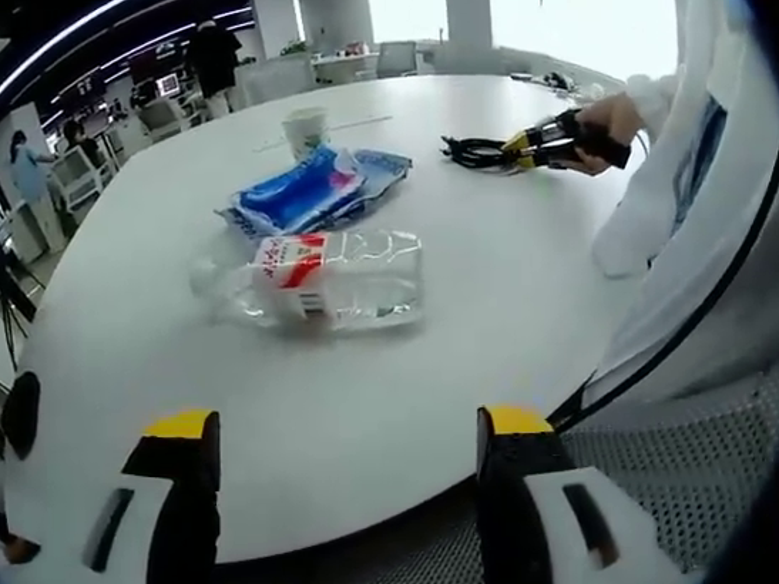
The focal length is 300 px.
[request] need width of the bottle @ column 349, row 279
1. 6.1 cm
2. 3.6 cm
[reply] 1
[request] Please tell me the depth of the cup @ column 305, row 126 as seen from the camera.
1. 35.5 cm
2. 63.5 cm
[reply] 1
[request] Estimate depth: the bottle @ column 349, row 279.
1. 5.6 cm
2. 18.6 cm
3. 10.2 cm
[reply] 2
